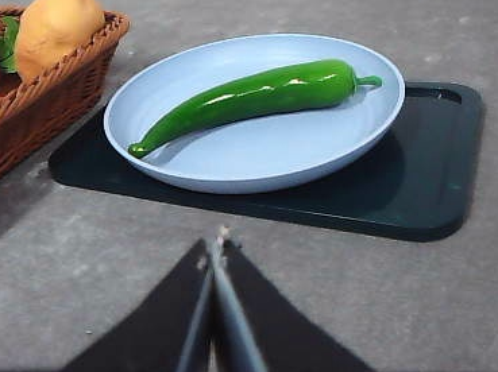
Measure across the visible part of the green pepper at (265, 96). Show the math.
Actual span ≈ 14.0 cm
Edge pixels: (150, 128), (353, 73)
Apparent span = √((353 − 150)² + (128 − 73)²) = 210 px
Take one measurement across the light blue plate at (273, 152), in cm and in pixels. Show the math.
Actual span ≈ 18.7 cm
Edge pixels: (104, 129), (402, 99)
Apparent span = √((402 − 104)² + (129 − 99)²) = 300 px
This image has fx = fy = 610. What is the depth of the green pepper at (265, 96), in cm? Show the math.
Depth = focal length × actual span / apparent span = 610 × 14.0 / 210 = 40.7 cm
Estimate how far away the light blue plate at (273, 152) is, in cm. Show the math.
Depth = focal length × actual span / apparent span = 610 × 18.7 / 300 = 38.0 cm
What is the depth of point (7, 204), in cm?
38.7
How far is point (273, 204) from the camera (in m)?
0.34
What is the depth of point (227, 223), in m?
0.34
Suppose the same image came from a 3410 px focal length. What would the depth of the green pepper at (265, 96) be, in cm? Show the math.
Depth = focal length × actual span / apparent span = 3410 × 14.0 / 210 = 227.3 cm
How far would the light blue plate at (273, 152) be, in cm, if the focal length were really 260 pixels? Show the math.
Depth = focal length × actual span / apparent span = 260 × 18.7 / 300 = 16.2 cm
